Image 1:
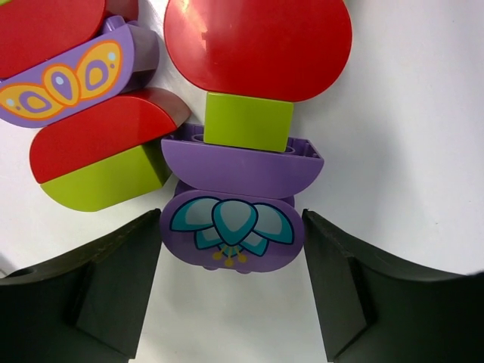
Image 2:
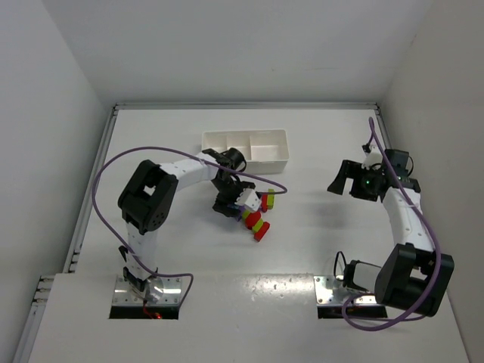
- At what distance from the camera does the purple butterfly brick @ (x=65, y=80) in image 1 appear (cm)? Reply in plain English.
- Seen from the camera, the purple butterfly brick @ (x=65, y=80) in image 1 lies at a depth of 10.2 cm.
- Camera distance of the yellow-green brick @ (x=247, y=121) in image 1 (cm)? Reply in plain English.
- The yellow-green brick @ (x=247, y=121) in image 1 has a depth from the camera of 10.7 cm.
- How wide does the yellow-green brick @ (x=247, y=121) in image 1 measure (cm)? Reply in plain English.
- The yellow-green brick @ (x=247, y=121) in image 1 measures 1.8 cm across.
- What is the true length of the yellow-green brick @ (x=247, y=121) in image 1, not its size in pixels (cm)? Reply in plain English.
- From one end to the other, the yellow-green brick @ (x=247, y=121) in image 1 is roughly 3.1 cm.
